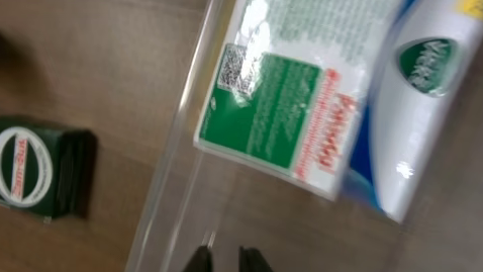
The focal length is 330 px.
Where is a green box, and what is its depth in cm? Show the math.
Pixel: (40, 150)
Edge pixels: (28, 210), (46, 122)
Span in pixels = sqrt((46 - 28)**2 + (210 - 122)**2) = 90 px
Real span ~ 6.4 cm
Distance = focal length * real span / span in pixels = 330 * 6.4 / 90 = 23.5 cm
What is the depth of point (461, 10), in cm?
10.9
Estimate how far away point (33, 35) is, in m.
0.26
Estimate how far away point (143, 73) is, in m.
0.23
